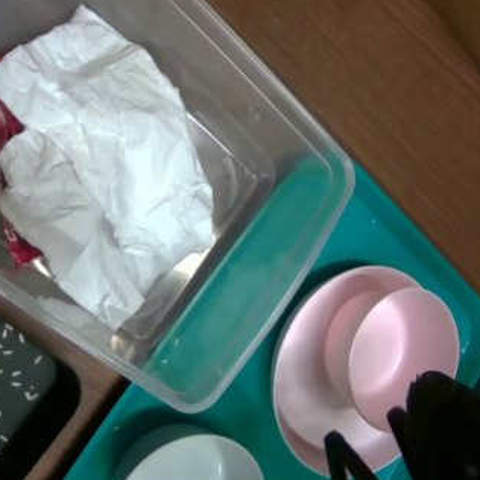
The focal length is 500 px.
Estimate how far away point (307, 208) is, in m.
0.341
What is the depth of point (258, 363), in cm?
41.0
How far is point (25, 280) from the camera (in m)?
0.331
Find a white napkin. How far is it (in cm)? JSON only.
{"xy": [107, 198], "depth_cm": 30.6}
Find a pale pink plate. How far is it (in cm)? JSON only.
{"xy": [316, 410], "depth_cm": 43.1}
